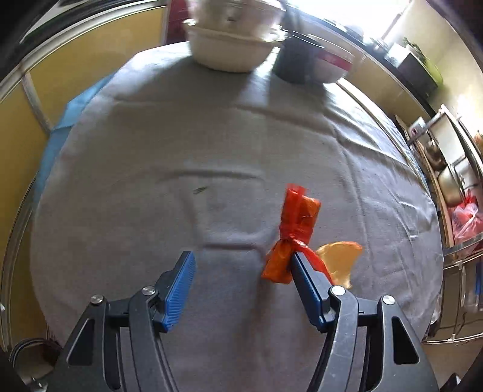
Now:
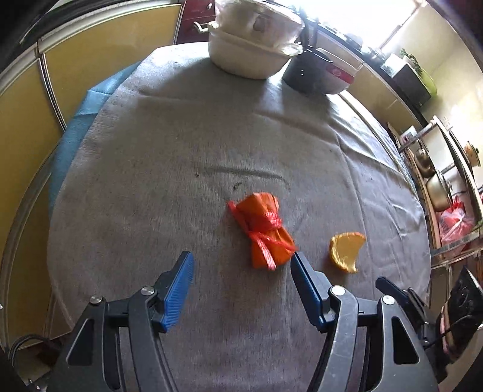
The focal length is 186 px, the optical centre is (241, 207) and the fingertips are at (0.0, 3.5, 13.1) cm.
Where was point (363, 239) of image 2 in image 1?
[360, 249]
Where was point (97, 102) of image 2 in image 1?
[75, 113]
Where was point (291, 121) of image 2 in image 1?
[279, 114]
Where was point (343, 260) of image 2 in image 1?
[334, 275]
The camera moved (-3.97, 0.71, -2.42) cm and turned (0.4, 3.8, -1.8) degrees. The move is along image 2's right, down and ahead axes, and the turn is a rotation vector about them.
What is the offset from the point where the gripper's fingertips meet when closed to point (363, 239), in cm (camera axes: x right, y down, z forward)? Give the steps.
Same point in image 1: (360, 249)
Lens distortion: too large to triangulate
Estimated depth ≈ 19.0 cm
Right of the camera ≈ 14.9 cm
Down from the camera ≈ 4.0 cm
From the fingertips = (right, down, depth) - fingertips = (14.9, 4.0, 19.0) - (0.0, 3.5, 13.1) = (14.9, 0.5, 5.9) cm
Between the fingers? no
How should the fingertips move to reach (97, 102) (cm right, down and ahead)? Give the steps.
Same point in image 1: (75, 113)
Lens distortion: too large to triangulate
Estimated depth ≈ 16.3 cm
Right of the camera ≈ -19.3 cm
Down from the camera ≈ -14.2 cm
From the fingertips = (right, down, depth) - fingertips = (-19.3, -14.2, 16.3) - (0.0, 3.5, 13.1) = (-19.3, -17.7, 3.2) cm
Between the fingers? no
